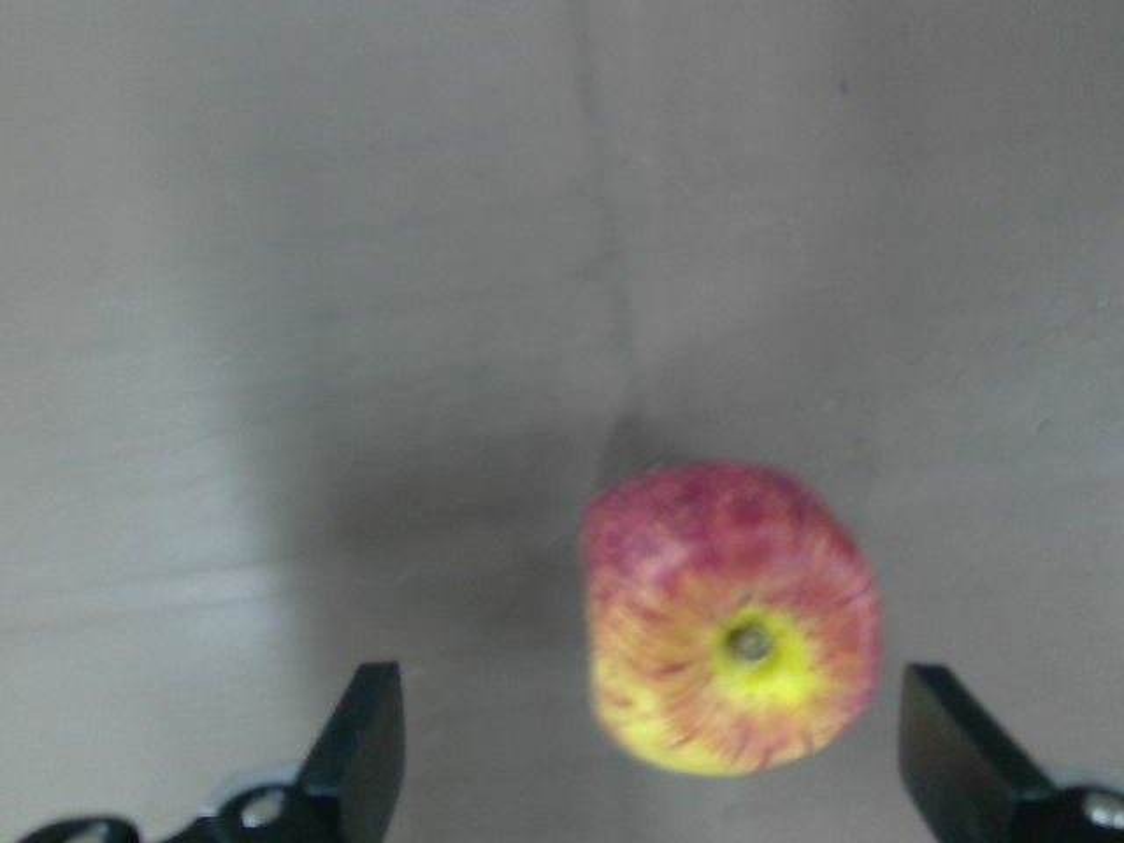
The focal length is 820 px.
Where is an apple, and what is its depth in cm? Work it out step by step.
Position in the image: (734, 615)
Opposite edges: (722, 462), (745, 772)
Size in the image = √((745 − 722)² + (772 − 462)²) = 311 px
Actual size ≈ 6.3 cm
Depth = focal length × actual size / size in the image = 820 × 6.3 / 311 = 16.6 cm
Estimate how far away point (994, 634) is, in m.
0.228
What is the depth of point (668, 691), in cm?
15.8
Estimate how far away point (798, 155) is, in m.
0.202
